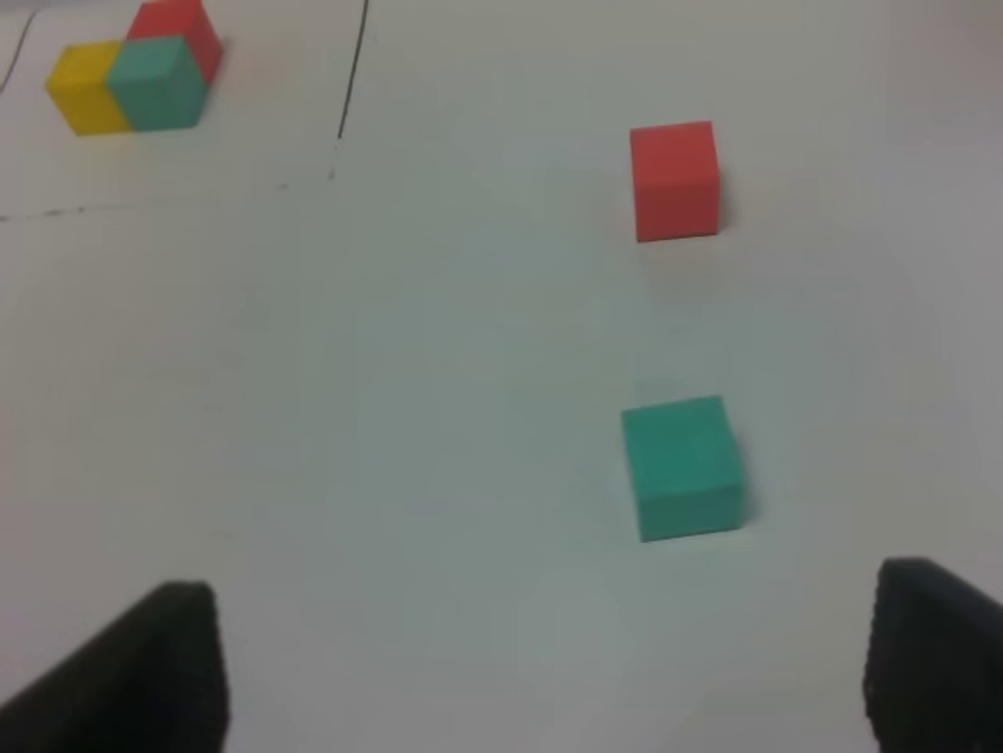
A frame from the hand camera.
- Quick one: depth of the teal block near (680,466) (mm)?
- Approx. 365 mm.
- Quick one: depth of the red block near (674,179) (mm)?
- Approx. 452 mm.
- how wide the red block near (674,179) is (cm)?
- Approx. 4.0 cm.
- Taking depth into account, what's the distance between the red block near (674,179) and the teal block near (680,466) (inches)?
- Approx. 6.2 in.
